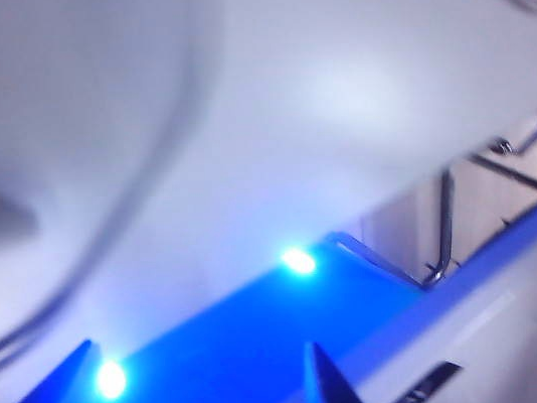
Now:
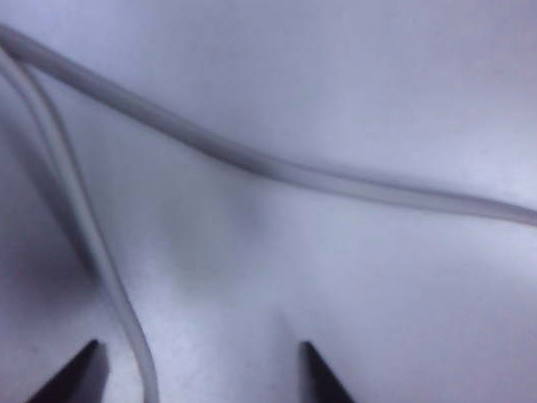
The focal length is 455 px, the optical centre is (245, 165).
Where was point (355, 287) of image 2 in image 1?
[357, 10]
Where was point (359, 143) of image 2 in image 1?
out of view
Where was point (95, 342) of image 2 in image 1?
on the gripper
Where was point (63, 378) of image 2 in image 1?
on the gripper
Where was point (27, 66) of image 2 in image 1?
out of view
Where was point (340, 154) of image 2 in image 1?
out of view
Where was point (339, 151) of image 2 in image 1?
out of view
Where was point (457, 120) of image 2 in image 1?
out of view
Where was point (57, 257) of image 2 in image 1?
out of view
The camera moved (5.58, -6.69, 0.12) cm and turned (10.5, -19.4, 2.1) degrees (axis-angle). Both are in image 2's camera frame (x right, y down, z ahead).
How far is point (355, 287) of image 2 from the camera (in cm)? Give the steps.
Same point in image 1: (357, 10)
Lens distortion: small
Corrected for the turn = (357, 10) rotated by (-10.5, 19.4, -2.1) degrees = (527, 76)
Parallax in y = 76 - 287 = -211 px
Pixels from centre = 76 - 165 = -89 px
Depth = (focal length * move down - pixels from centre * move ahead) / parallax = (455 * (-6.69) - (-89) * 0.12) / (-211) = (-3043.95 - (-10.68)) / (-211) = -3033.27 / (-211) = 14.4 cm
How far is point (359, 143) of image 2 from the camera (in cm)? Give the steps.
Same point in image 1: out of view, so can't triangulate
Depth ~ 13.8 cm
